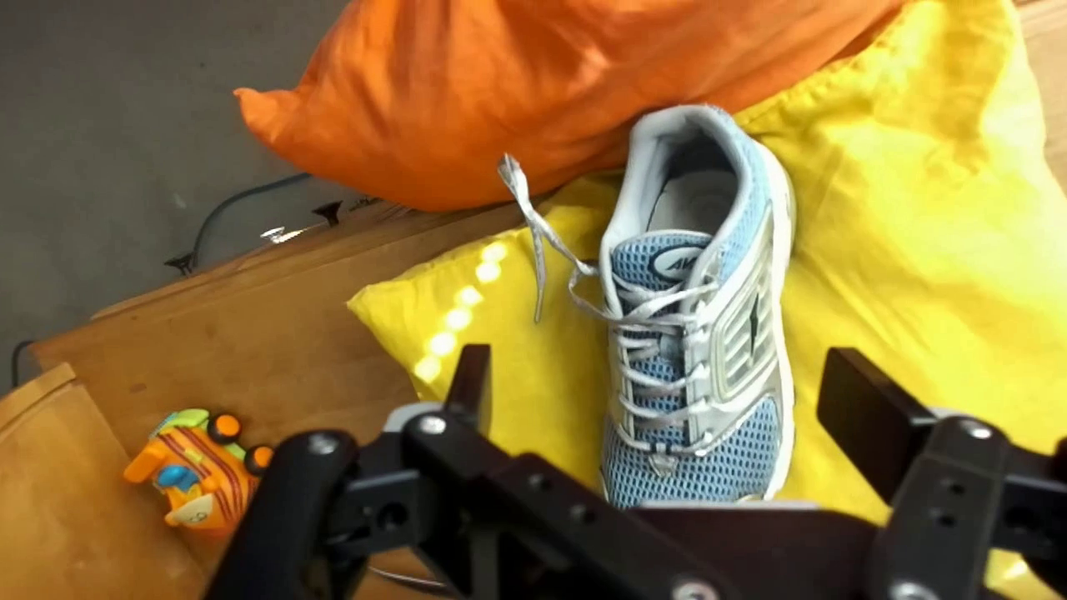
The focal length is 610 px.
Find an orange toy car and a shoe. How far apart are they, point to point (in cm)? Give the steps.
Orange toy car: pixel (194, 463), depth ≈ 52.3 cm
Shoe: pixel (698, 236), depth ≈ 30.0 cm
Gap across the image ≈ 40.9 cm
Depth gap = 52.3 - 30.0 = 22.3 cm
Total distance = √(gap across the image² + depth gap²) = √(40.9² + 22.3²) = 46.6 cm
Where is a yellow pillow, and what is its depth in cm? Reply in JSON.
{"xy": [905, 132], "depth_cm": 33.8}
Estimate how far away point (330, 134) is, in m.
0.37
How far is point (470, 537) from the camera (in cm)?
9.9
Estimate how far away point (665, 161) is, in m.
0.34
